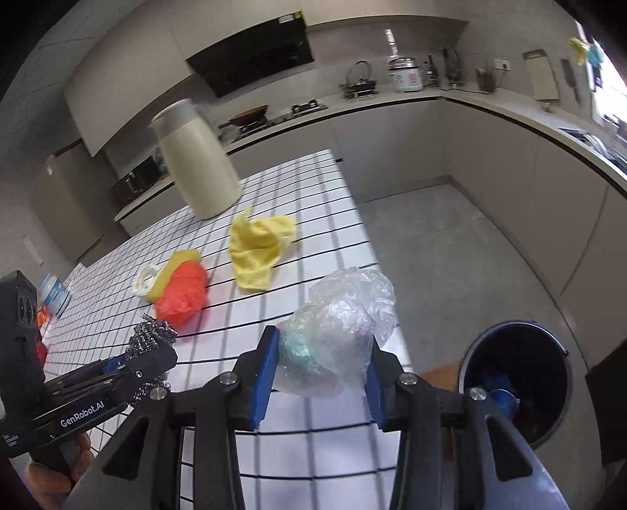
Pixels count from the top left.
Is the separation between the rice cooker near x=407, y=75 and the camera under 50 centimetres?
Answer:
no
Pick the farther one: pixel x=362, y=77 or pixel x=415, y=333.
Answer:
pixel x=362, y=77
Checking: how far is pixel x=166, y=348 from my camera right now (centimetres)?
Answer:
13.7
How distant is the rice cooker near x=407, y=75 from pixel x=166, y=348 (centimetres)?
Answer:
191.4
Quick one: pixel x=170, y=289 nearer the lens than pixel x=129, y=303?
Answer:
yes
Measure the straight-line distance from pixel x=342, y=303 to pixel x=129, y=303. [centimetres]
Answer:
46.3
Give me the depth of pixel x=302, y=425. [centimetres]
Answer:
15.5
